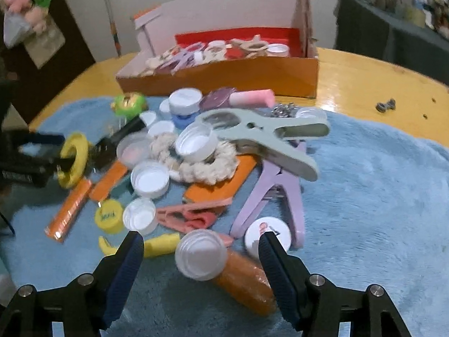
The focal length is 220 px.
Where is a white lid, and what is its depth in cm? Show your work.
Position in the image: (200, 253)
Opposite edges: (176, 248), (226, 261)
Apparent size = √((226 - 176)² + (261 - 248)²) = 52 px
True size ≈ 3.0 cm
Distance from the camera = focal length × true size / apparent size = 220 × 3.0 / 52 = 12.7 cm
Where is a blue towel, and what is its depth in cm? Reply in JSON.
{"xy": [389, 185], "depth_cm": 13.7}
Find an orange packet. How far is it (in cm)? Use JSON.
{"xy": [59, 225], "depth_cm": 18.3}
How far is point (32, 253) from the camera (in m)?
0.18
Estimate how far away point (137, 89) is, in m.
0.29
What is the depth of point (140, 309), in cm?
13.2
